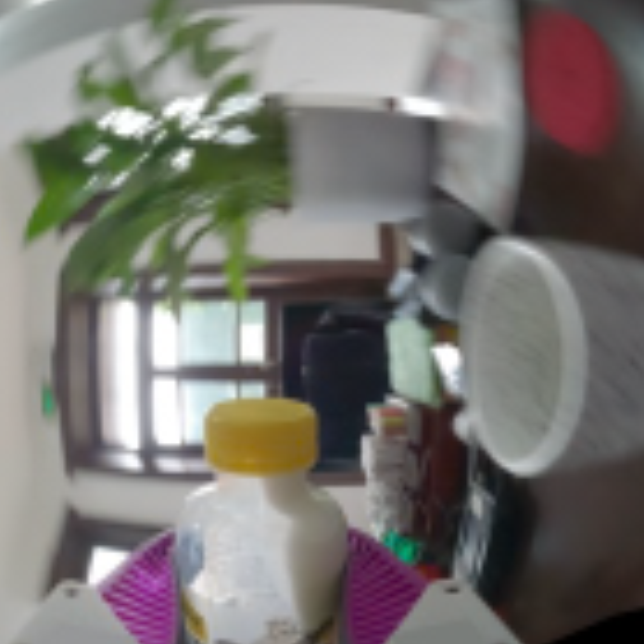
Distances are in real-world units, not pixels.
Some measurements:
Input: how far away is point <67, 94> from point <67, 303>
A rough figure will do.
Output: 2.6 m
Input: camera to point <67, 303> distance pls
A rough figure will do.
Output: 3.1 m
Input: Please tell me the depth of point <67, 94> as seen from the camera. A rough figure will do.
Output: 1.0 m
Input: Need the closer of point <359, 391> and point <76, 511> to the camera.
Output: Point <359, 391>
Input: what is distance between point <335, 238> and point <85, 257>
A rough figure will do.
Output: 3.0 m
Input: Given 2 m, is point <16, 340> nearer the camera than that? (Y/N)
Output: N
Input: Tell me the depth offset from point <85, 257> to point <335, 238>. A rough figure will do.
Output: 2.9 m
